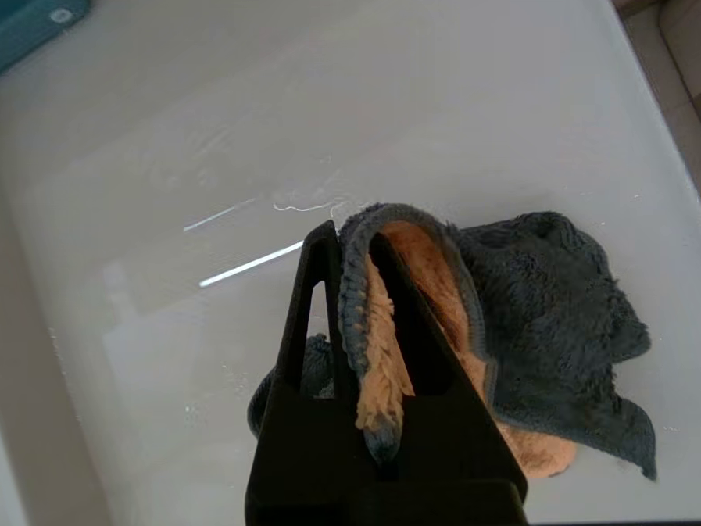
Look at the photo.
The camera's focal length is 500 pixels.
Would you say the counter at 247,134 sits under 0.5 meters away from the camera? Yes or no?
Yes
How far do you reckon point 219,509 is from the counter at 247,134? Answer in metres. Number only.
0.238
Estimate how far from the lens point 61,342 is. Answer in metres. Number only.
0.343
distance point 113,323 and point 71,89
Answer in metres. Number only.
0.168
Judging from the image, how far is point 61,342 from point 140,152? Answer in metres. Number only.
0.148
